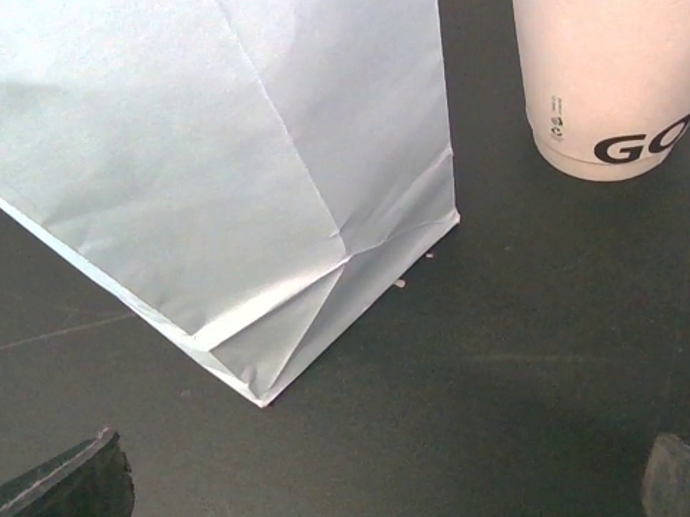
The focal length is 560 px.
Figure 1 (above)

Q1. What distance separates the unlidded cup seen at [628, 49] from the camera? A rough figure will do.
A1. About 0.16 m from the camera.

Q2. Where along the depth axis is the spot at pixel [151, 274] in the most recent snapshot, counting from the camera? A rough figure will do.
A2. That's 0.15 m.

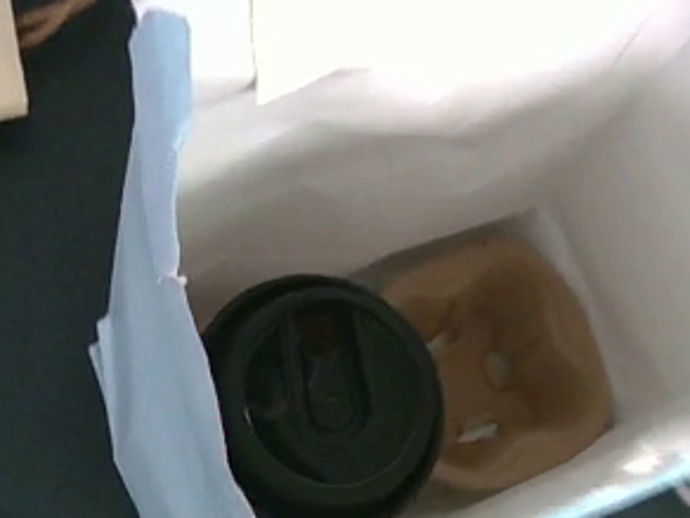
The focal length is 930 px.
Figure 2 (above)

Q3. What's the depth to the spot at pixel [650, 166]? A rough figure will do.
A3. About 0.35 m from the camera.

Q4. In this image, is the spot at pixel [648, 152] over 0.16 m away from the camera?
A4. Yes.

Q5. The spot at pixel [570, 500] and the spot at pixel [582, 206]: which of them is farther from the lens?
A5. I'd go with the spot at pixel [582, 206].

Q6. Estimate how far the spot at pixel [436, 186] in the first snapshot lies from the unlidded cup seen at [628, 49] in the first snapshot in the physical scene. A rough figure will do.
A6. Looks like 0.07 m.

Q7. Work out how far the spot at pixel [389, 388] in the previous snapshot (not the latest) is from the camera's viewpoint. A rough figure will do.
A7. Somewhere near 0.21 m.

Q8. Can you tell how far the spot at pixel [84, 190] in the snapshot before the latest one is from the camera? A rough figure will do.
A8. I'd estimate 0.12 m.

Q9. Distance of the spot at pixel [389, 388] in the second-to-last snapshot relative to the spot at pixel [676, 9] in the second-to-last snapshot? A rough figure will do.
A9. It's about 0.15 m.

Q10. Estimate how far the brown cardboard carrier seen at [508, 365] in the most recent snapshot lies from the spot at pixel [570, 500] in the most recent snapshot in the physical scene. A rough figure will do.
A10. Straight line: 0.28 m.

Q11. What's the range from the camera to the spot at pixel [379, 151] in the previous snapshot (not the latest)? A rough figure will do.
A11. The depth is 0.16 m.

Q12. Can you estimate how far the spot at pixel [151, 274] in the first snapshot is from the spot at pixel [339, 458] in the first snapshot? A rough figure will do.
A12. It's about 0.10 m.

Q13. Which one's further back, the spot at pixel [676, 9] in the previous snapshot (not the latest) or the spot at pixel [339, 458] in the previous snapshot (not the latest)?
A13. The spot at pixel [339, 458] in the previous snapshot (not the latest), it's more distant.

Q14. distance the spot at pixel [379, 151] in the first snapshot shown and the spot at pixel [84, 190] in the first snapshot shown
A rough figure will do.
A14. 0.08 m

